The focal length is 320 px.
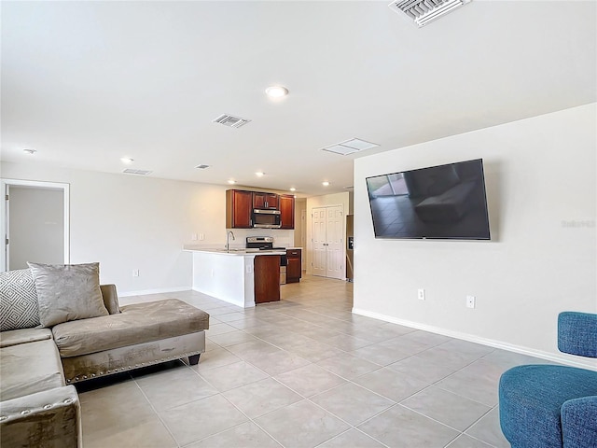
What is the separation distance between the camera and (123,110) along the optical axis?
298 cm

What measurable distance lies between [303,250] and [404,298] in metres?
6.80

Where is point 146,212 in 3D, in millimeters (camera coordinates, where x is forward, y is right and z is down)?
(6523, -3055, -235)

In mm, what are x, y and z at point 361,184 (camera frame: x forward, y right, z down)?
(4840, 941, -593)

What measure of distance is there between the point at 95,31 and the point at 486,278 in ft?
12.9

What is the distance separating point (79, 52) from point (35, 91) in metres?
0.92

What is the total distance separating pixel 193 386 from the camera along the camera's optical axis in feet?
8.30

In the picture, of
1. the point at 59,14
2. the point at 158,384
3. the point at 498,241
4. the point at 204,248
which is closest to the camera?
the point at 59,14

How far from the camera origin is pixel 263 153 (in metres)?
4.60

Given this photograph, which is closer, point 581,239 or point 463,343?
point 581,239

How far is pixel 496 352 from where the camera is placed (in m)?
3.23

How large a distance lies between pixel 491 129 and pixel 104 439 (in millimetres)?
4173

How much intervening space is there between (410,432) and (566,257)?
2.24m

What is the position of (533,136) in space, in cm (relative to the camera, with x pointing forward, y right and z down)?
(313, 227, -84)

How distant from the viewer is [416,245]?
4.13 meters

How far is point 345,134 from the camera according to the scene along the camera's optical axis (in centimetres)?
370

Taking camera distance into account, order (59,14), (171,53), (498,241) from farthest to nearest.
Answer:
(498,241) > (171,53) > (59,14)

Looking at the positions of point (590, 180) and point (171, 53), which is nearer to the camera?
point (171, 53)

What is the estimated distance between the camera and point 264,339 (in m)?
3.68

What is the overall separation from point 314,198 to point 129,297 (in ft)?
18.7

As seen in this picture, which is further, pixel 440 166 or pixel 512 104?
pixel 440 166

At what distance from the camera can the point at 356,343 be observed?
3.54 meters

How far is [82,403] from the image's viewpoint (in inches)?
89.0
